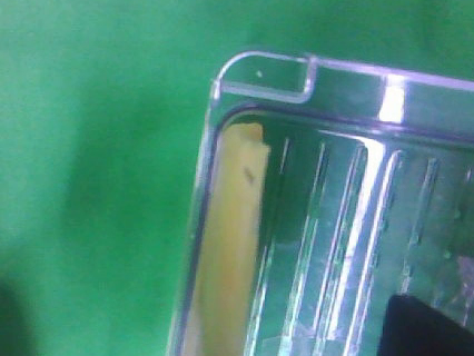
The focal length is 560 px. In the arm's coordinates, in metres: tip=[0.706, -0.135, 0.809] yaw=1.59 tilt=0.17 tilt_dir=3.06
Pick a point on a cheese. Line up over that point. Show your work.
Cheese: pixel (225, 299)
Spot straight below the gripper: (179, 334)
Gap right in the picture ≈ 0.008 m
Gap up in the picture ≈ 0.014 m
Picture right, in the arm's axes = (cos(yaw), sin(yaw)) = (cos(1.59), sin(1.59)) = (-0.019, 1.000)
Picture up, in the arm's axes = (-sin(yaw), cos(yaw)) = (-1.000, -0.019)
Move = gap right * picture right + gap up * picture up = 0.008 * (-0.019, 1.000) + 0.014 * (-1.000, -0.019) = (-0.014, 0.008) m
New position = tip + move = (0.706, -0.135) + (-0.014, 0.008) = (0.692, -0.127) m
Length of the move = sqrt((-0.014)^2 + 0.008^2) = 0.016 m
Lined up already (within 0.02 m)? 0.016 < 0.02, so yes
